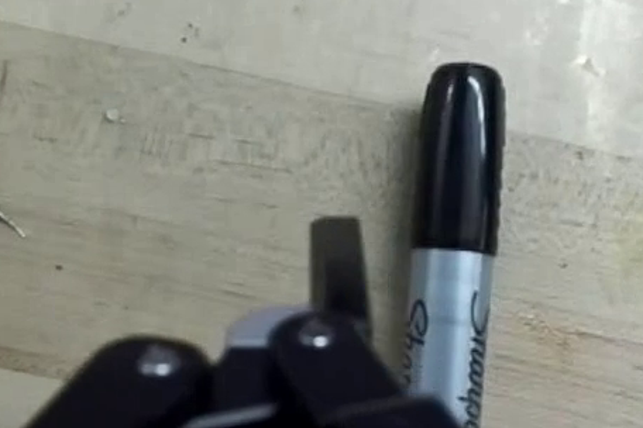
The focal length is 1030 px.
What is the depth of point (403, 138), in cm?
28.8
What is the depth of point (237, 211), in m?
0.282
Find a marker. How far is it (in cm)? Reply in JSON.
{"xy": [461, 113], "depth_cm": 27.0}
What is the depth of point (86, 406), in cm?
10.9
